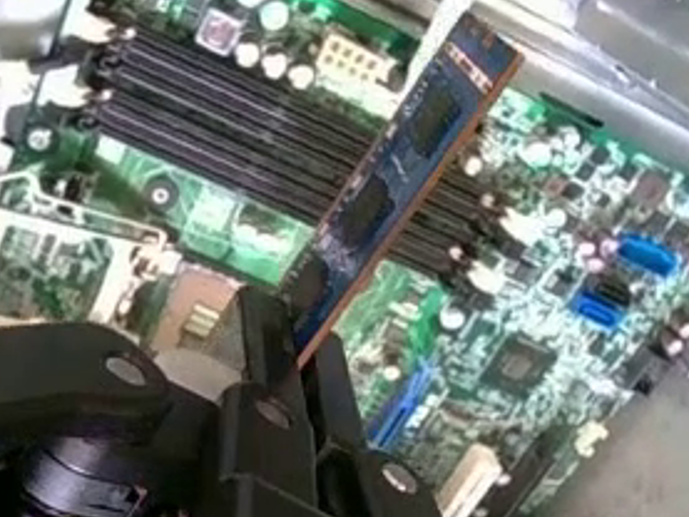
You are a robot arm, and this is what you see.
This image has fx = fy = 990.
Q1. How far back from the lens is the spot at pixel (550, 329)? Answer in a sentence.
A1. The camera is separated from the spot at pixel (550, 329) by 0.37 meters.

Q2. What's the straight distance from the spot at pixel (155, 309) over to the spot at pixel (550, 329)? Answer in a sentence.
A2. Taking depth into account, the spot at pixel (155, 309) and the spot at pixel (550, 329) are 0.14 meters apart.

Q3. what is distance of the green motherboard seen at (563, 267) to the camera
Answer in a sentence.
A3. The z-distance from the camera to the green motherboard seen at (563, 267) is 0.36 meters.

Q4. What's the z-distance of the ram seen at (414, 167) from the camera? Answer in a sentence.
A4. Along the camera's viewing axis, the ram seen at (414, 167) is 0.15 meters out.

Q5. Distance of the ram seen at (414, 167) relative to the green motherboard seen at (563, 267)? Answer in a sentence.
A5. From the green motherboard seen at (563, 267) to the ram seen at (414, 167) it is 0.22 meters.

